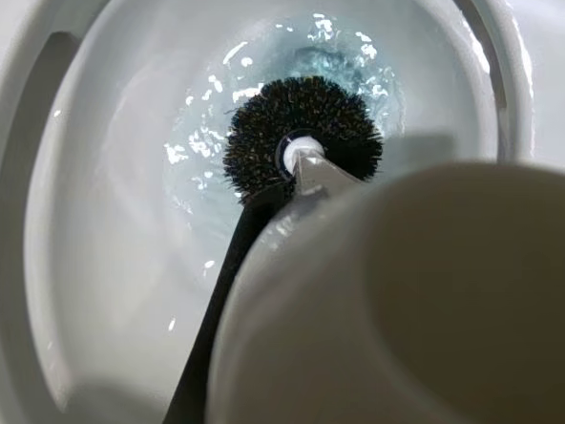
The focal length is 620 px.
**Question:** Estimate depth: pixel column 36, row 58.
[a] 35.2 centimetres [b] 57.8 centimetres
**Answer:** a

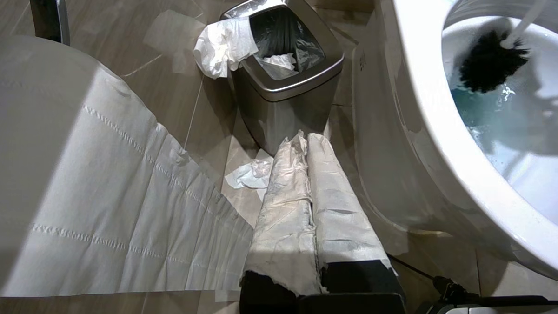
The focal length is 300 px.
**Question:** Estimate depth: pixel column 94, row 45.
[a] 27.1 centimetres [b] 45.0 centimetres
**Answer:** a

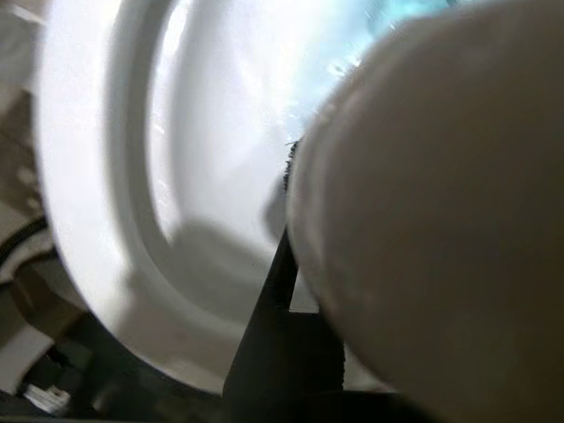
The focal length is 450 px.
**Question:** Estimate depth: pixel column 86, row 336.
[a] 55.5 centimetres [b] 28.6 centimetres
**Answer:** a

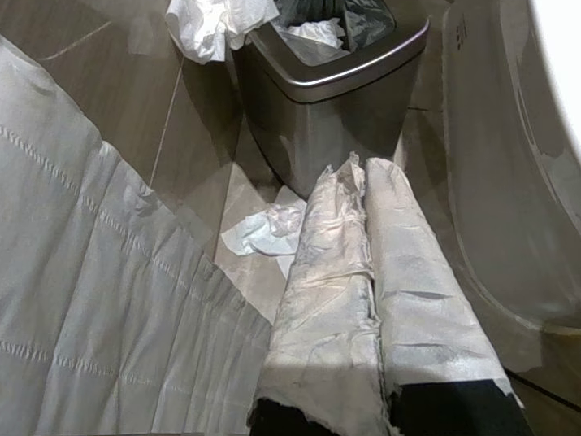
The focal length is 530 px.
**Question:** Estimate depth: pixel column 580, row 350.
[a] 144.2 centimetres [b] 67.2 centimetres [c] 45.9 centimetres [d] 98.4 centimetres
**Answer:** b

